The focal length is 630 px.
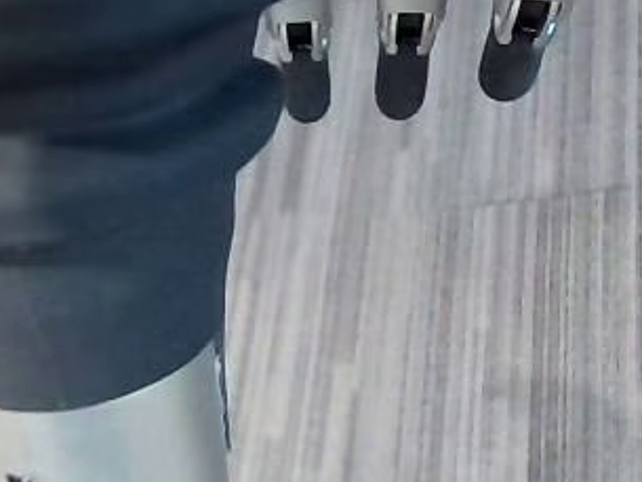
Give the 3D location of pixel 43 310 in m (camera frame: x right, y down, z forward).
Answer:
(-0.026, 0.007, 0.060)

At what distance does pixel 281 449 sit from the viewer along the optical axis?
2.461 ft

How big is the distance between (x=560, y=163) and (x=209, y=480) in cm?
64.9

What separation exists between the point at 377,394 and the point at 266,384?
16.1cm

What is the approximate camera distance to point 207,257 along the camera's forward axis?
0.07 m

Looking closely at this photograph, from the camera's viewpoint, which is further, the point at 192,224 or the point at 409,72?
the point at 409,72

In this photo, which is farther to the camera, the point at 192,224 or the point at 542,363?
the point at 542,363

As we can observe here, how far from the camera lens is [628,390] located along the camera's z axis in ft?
1.86

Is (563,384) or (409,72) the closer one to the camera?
(409,72)

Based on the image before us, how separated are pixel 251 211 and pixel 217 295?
84.8cm

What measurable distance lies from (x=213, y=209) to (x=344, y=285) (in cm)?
71.2

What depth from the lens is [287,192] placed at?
0.89 meters

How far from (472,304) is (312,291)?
212 millimetres

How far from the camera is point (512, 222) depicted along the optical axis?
0.67m

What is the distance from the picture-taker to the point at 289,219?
865mm

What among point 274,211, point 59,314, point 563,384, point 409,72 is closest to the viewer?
point 59,314

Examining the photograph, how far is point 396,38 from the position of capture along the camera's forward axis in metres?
0.18

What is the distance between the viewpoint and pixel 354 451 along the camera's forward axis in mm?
694

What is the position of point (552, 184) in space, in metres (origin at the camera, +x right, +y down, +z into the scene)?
(0.238, -0.059, 0.664)

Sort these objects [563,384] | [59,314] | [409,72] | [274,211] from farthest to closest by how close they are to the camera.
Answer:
[274,211], [563,384], [409,72], [59,314]

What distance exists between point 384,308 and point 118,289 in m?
0.68

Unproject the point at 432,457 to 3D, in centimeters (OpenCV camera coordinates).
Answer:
(11.1, 21.6, 64.3)

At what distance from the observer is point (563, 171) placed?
26.02 inches
